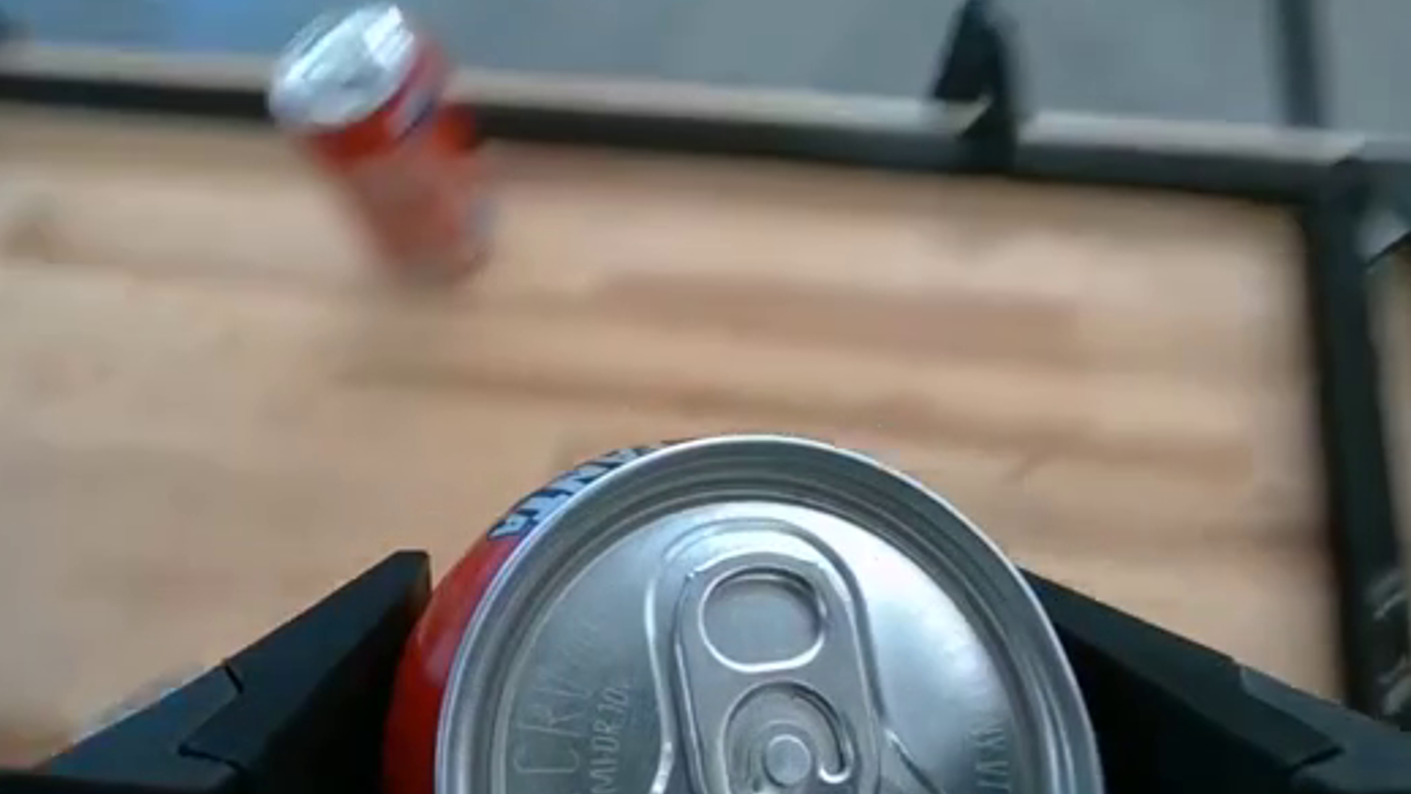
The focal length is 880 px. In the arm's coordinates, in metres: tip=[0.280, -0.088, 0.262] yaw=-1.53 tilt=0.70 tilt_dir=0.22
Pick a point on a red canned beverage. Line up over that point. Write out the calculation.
Red canned beverage: pixel (740, 683)
Where the gripper would land: (718, 588)
Gap right in the image ≈ 0.003 m
Gap up in the image ≈ -0.013 m
Image right, in the arm's axes = (cos(yaw), sin(yaw)) = (cos(-1.53), sin(-1.53)) = (0.041, -0.999)
Image up, in the arm's axes = (-sin(yaw), cos(yaw)) = (0.999, 0.041)
Move = gap right · image right + gap up · image up = 0.003 · (0.041, -0.999) + (-0.013) · (0.999, 0.041) = (-0.013, -0.004) m
Goal = tip + move = (0.280, -0.088) + (-0.013, -0.004) = (0.267, -0.092) m
Distance to move = √((-0.013)² + (-0.004)²) = 0.014 m
Lined up before moving (within 0.02 m)? 0.014 < 0.02, so yes
